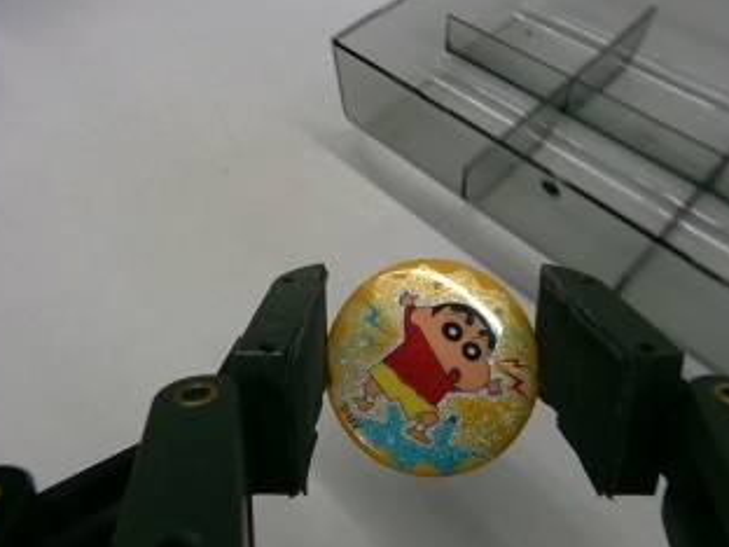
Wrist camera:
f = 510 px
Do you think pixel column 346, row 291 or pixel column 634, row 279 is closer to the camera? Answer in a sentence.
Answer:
In this photo, of pixel column 346, row 291 and pixel column 634, row 279, the one closer to the camera is pixel column 634, row 279.
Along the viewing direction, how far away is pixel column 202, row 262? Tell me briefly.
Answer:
Pixel column 202, row 262 sits 0.183 meters from the camera.
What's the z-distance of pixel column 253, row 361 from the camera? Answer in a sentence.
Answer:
Along the camera's viewing axis, pixel column 253, row 361 is 0.069 meters out.
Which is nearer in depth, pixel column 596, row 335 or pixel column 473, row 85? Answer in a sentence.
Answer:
Out of pixel column 596, row 335 and pixel column 473, row 85, closest to the camera is pixel column 596, row 335.
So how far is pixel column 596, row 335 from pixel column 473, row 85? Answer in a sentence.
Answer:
The actual distance between pixel column 596, row 335 and pixel column 473, row 85 is close to 0.171 meters.
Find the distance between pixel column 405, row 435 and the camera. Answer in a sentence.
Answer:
By my estimate, pixel column 405, row 435 is 0.084 meters from the camera.
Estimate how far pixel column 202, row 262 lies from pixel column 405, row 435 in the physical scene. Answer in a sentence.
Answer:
The actual distance between pixel column 405, row 435 and pixel column 202, row 262 is close to 0.121 meters.
